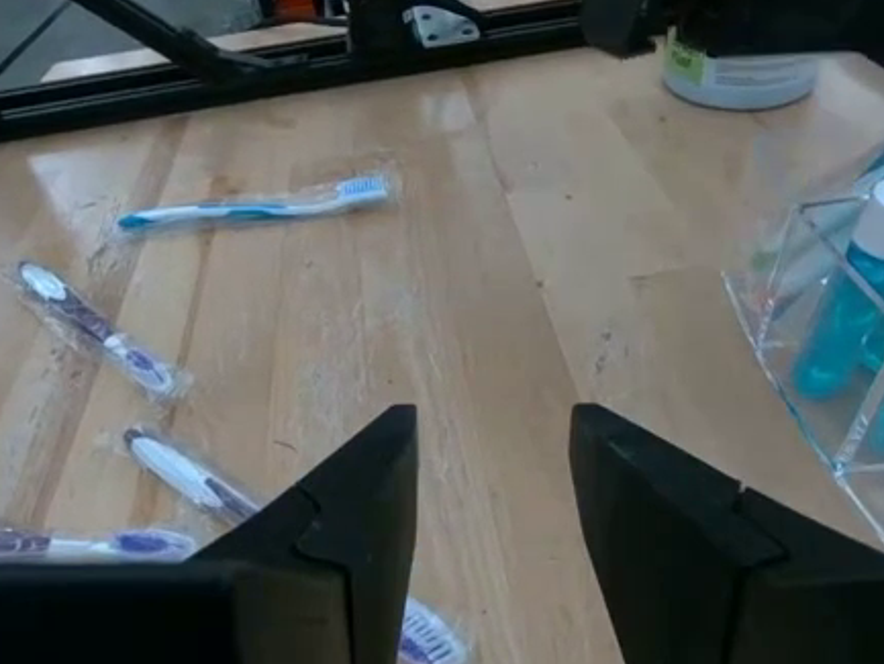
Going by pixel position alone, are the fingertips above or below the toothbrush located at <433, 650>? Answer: In the picture, the fingertips are above the toothbrush located at <433, 650>.
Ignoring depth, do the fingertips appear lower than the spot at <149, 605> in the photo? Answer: No.
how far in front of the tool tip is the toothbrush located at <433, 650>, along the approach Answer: Close to 0.06 m.
